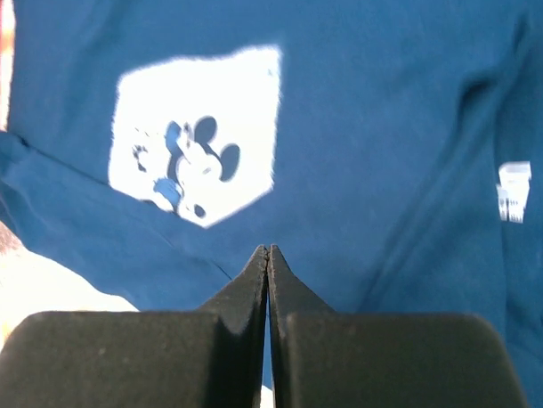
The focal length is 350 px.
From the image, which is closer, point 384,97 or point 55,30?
point 384,97

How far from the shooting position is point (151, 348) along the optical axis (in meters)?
0.032

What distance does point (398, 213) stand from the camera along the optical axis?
0.174 meters

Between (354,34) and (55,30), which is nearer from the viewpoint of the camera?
(354,34)

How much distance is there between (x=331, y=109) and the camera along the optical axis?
0.654 ft

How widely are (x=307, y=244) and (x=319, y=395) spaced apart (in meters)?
0.177

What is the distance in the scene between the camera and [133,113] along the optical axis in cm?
30.8

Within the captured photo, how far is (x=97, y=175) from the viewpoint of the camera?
34.0cm

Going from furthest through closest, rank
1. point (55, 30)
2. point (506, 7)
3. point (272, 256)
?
1. point (55, 30)
2. point (506, 7)
3. point (272, 256)

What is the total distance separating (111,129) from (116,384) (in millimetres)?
338

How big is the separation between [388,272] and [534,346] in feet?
0.216

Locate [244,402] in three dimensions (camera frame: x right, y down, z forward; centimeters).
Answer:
(-0.5, 3.7, 6.4)

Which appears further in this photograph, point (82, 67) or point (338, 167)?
point (82, 67)

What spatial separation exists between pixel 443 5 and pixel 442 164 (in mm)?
75

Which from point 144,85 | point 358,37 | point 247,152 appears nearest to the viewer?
point 358,37

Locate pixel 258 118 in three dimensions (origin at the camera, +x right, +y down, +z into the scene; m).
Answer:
(-0.008, -0.056, 0.230)

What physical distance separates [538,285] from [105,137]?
34.4 cm

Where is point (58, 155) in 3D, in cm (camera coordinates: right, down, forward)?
(-23.9, -5.4, 38.8)

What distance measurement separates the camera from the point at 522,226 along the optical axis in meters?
0.147

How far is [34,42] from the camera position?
42.8cm

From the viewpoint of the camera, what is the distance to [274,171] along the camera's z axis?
0.222 m

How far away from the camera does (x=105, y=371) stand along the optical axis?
3.1cm

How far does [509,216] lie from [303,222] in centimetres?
10.2
